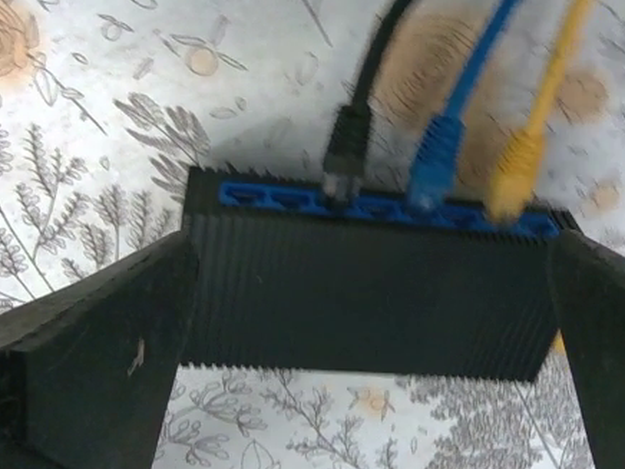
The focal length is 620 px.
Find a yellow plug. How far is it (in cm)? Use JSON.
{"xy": [515, 174], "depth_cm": 20.6}
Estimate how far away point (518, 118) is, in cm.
22.6
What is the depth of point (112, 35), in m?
0.19
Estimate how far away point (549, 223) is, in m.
0.23
